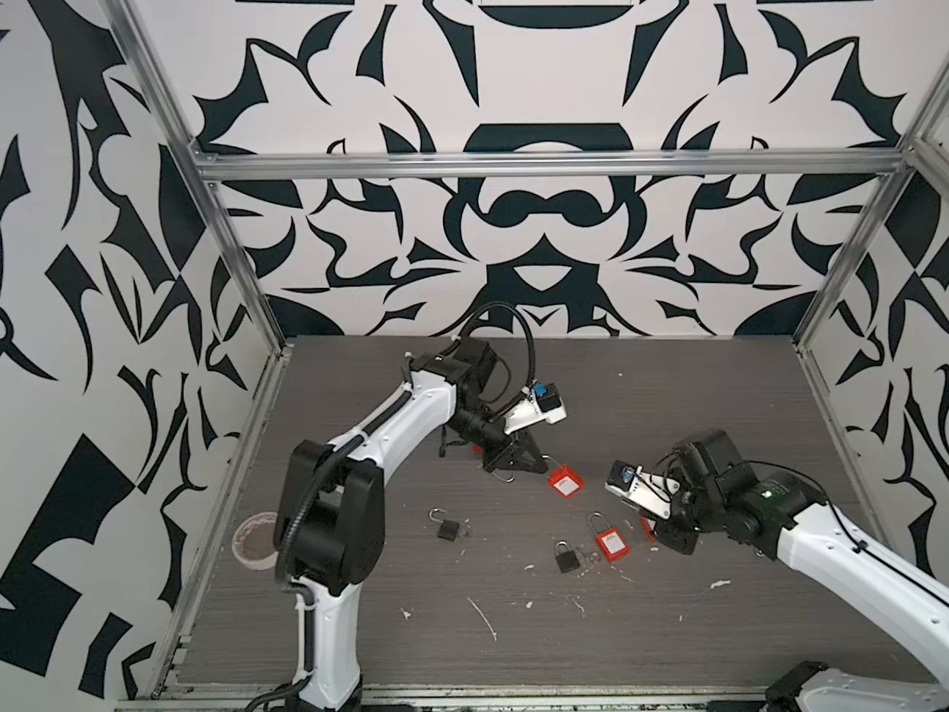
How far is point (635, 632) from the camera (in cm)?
84.9
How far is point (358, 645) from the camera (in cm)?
83.7
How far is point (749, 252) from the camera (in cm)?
113.6
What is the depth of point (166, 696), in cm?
80.9
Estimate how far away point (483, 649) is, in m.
0.83
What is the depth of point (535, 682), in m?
0.80
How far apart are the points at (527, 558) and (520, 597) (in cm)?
6.5
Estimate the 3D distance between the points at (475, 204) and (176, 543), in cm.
79.1
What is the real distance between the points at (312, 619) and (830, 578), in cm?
51.5
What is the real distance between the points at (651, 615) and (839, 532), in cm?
40.5
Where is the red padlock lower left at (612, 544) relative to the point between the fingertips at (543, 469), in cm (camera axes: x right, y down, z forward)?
11.5, 13.2, 5.4
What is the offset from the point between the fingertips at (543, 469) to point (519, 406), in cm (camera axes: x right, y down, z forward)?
-3.8, -9.8, -7.0
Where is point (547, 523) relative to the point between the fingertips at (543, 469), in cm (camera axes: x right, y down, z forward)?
1.1, 10.7, 9.9
